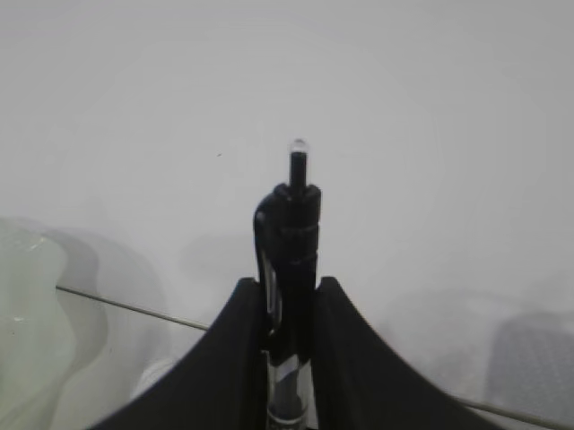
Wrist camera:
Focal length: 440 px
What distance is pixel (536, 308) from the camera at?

29.8cm

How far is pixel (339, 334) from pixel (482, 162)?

35.5cm

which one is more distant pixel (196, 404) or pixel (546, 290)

pixel (546, 290)

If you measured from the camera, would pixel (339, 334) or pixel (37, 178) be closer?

pixel (339, 334)

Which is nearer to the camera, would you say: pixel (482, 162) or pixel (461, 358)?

pixel (461, 358)

